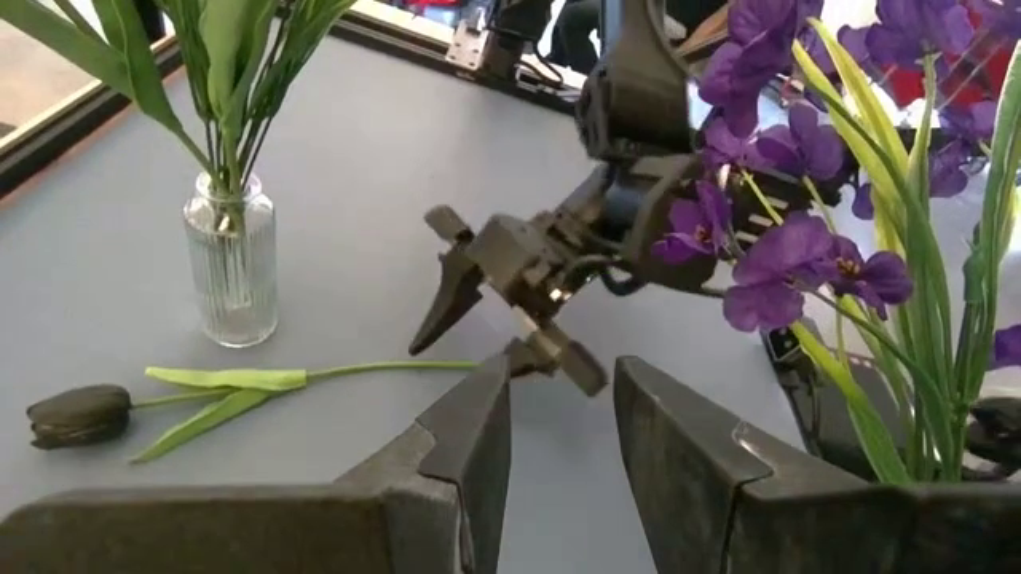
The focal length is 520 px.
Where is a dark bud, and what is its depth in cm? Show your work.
Location: (78, 416)
Opposite edges: (75, 387), (85, 446)
Size in pixels = sqrt((85 - 75)^2 + (446 - 387)^2) = 60 px
Actual size: about 3.6 cm
Depth = focal length * actual size / size in pixels = 520 * 3.6 / 60 = 31.2 cm
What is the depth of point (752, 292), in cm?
14.5
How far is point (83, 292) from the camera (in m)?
0.369
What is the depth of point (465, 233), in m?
0.383
